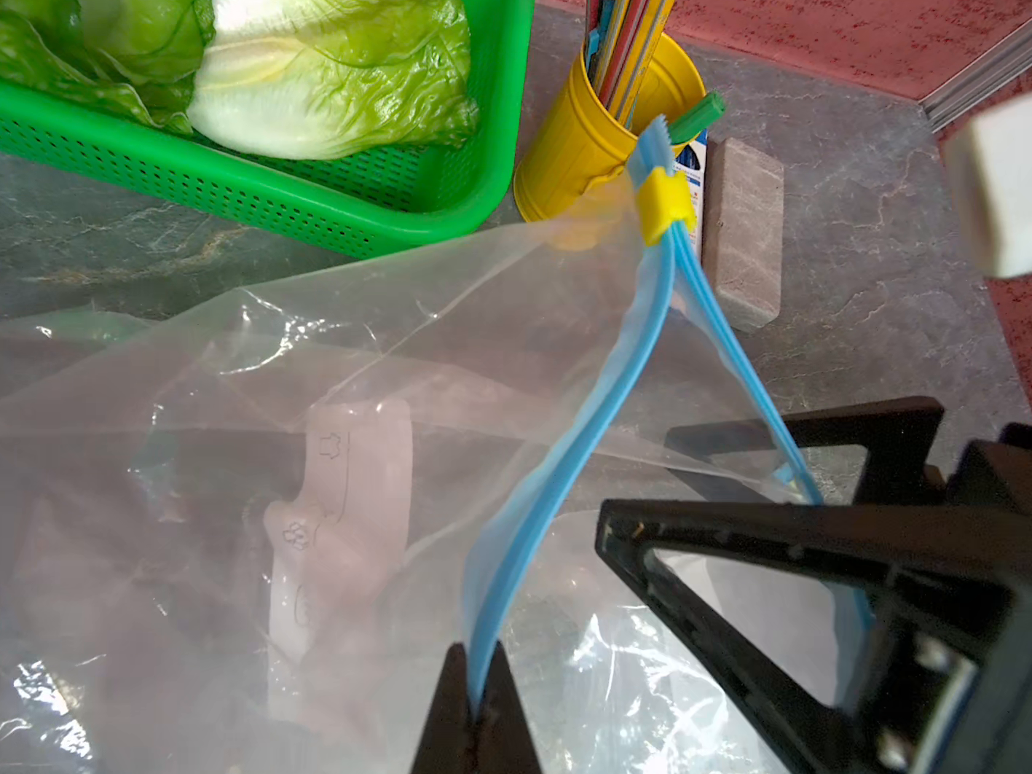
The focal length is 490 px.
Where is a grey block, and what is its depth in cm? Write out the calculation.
Location: (744, 189)
Opposite edges: (739, 329), (746, 143)
Span in pixels = √((746 - 739)² + (329 - 143)²) = 186 px
Actual span ≈ 16.8 cm
Distance = focal length × actual span / span in pixels = 490 × 16.8 / 186 = 44.3 cm
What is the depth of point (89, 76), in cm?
21.6
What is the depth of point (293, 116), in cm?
28.9
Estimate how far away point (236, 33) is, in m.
0.28
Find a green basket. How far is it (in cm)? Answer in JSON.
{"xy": [385, 216], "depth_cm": 24.8}
